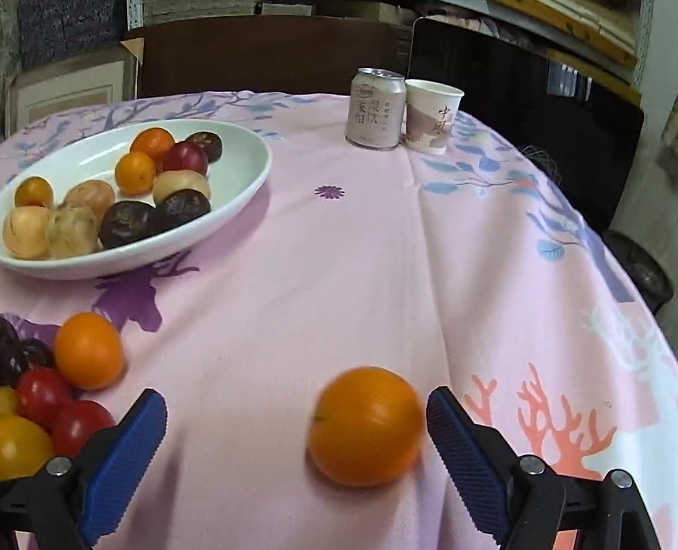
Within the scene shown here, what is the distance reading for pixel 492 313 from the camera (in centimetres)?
19.6

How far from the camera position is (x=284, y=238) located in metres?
0.247

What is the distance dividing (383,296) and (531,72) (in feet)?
3.650

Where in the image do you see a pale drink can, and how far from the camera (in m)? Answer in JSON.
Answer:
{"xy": [375, 106], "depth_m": 0.365}

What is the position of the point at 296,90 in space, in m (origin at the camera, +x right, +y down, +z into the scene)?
(-0.118, -0.587, 1.018)

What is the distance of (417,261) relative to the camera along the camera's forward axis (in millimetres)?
247

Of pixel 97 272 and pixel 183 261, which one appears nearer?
pixel 97 272

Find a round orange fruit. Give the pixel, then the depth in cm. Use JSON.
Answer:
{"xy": [366, 427], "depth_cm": 11.2}

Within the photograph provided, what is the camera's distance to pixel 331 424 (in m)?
0.116

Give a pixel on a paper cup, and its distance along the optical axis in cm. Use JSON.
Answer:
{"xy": [430, 117], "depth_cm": 38.1}

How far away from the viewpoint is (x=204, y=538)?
0.102 m

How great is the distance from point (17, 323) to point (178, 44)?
1.109m

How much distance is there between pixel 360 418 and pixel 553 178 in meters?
1.311

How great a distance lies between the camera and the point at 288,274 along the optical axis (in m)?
0.220

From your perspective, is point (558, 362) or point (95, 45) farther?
point (95, 45)

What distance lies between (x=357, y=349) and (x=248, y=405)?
0.064 metres

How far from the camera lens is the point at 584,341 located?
0.203 meters

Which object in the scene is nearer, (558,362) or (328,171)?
(558,362)

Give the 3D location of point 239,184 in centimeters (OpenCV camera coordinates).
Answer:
(-7.8, -7.3, 27.1)

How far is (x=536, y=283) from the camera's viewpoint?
0.237 metres
